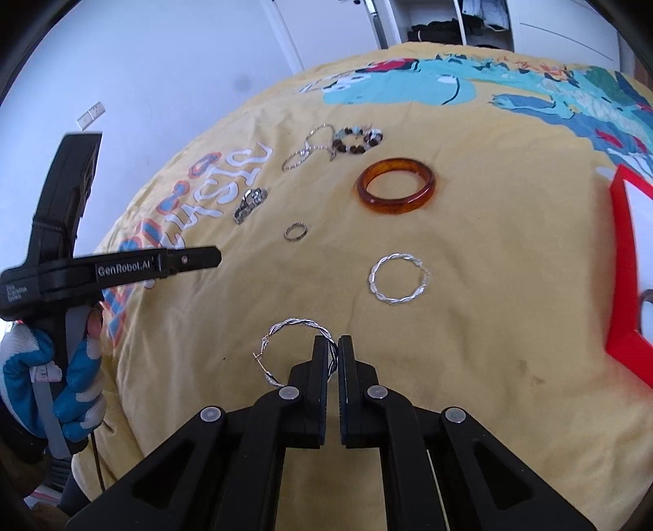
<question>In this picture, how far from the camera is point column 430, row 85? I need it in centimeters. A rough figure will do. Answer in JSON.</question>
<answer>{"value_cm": 35}</answer>
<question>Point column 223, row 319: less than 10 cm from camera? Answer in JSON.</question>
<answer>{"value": false}</answer>
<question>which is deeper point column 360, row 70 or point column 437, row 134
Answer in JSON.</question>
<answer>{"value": "point column 360, row 70"}</answer>
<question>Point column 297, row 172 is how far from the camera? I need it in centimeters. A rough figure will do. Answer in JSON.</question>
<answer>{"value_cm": 29}</answer>
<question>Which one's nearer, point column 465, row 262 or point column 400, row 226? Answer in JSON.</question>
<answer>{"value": "point column 465, row 262"}</answer>
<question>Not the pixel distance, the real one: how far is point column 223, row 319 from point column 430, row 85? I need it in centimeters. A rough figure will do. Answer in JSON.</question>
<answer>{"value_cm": 52}</answer>
